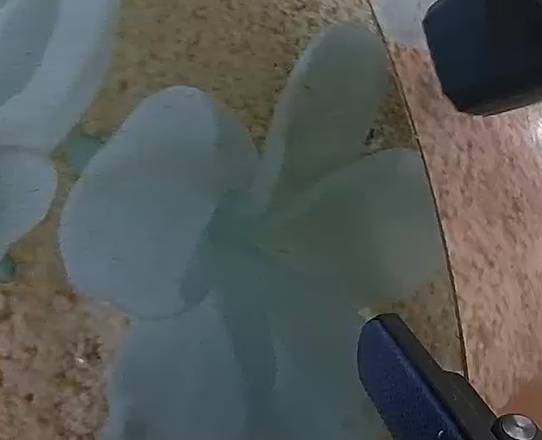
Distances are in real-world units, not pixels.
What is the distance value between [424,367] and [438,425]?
1.4 cm

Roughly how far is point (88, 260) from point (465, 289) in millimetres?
194

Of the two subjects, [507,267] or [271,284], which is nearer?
[271,284]

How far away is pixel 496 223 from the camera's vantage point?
10.78 inches

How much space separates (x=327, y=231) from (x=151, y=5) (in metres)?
0.122

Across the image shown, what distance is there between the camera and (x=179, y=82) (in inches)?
7.67

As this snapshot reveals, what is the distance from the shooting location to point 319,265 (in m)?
0.222

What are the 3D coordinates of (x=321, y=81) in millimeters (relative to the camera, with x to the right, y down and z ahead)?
(24, -61, 223)

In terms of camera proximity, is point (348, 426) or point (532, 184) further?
point (532, 184)

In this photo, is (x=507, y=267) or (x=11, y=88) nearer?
(x=11, y=88)

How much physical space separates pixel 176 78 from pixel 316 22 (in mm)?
75

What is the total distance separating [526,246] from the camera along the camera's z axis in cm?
28.7

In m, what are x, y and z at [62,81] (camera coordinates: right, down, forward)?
(-0.078, -0.052, 0.175)

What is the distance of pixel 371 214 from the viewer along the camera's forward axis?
0.234 meters

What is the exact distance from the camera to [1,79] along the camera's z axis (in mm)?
165

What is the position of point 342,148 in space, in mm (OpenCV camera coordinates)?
(33, -31, 227)

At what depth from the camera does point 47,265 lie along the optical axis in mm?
174

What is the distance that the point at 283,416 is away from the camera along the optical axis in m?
0.217

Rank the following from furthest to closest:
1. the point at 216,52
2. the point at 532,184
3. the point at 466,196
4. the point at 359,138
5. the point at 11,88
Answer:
1. the point at 532,184
2. the point at 466,196
3. the point at 359,138
4. the point at 216,52
5. the point at 11,88

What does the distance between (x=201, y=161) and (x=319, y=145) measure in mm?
55

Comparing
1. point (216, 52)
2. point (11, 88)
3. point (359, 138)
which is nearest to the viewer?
point (11, 88)

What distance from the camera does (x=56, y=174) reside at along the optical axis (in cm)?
17.5

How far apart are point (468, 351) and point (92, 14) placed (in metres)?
0.254
